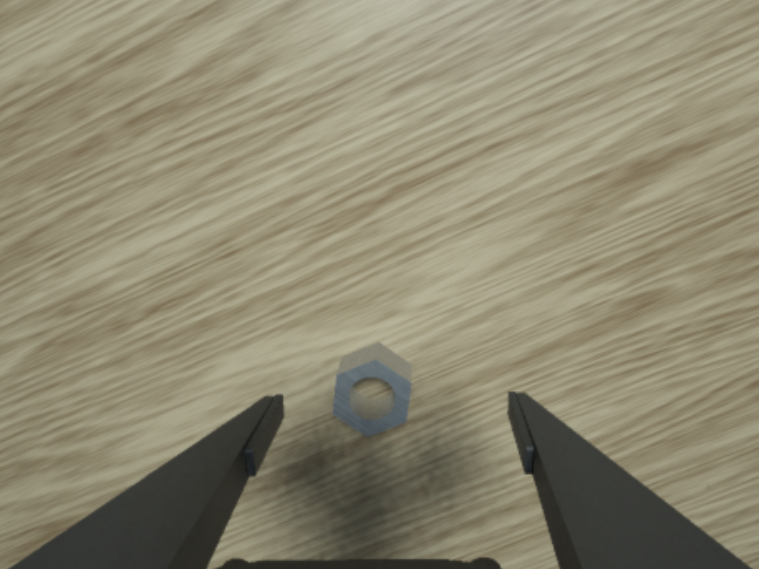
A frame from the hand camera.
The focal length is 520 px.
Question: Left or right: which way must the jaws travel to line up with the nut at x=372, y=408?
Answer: Measured against the claw, the nut at x=372, y=408 lies left.

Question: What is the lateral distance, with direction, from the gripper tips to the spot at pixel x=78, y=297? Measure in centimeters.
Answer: The left-right offset of the spot at pixel x=78, y=297 with respect to the end effector is 17.4 cm to the left.

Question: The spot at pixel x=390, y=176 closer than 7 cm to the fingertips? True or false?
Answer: False

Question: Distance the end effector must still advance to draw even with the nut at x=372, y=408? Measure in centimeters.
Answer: The axial distance from the jaws to the nut at x=372, y=408 is 11.8 cm.

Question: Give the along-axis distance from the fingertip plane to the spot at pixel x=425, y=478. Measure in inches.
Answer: The forward distance from the fingertips along the gripper's axis to the spot at pixel x=425, y=478 is 5.1 in.

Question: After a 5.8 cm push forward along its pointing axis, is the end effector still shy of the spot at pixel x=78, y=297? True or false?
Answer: True

